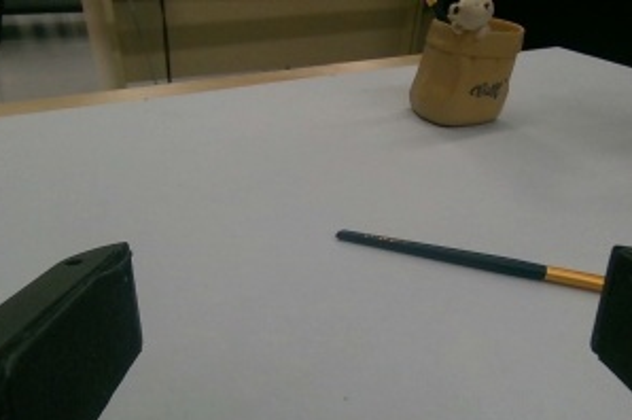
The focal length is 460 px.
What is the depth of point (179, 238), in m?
0.250
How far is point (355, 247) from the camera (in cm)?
25.2
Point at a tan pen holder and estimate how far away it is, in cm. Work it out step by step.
Pixel: (465, 73)
Opposite edges: (422, 57), (507, 82)
Apparent size = √((507 − 422)² + (82 − 57)²) = 89 px
True size ≈ 7.5 cm
Depth = focal length × true size / apparent size = 460 × 7.5 / 89 = 38.8 cm
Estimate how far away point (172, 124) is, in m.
0.372
